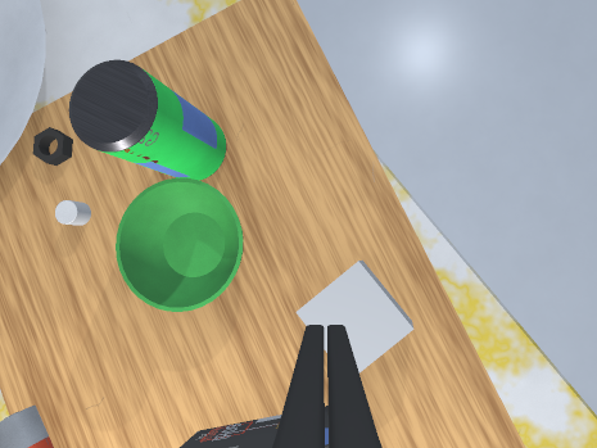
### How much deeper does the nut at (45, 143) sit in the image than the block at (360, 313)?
0.090 m.

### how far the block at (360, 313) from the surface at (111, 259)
0.208 m.

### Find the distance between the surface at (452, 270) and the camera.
0.399 m.

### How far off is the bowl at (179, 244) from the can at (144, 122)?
0.147 m.

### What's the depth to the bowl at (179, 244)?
0.430 m.

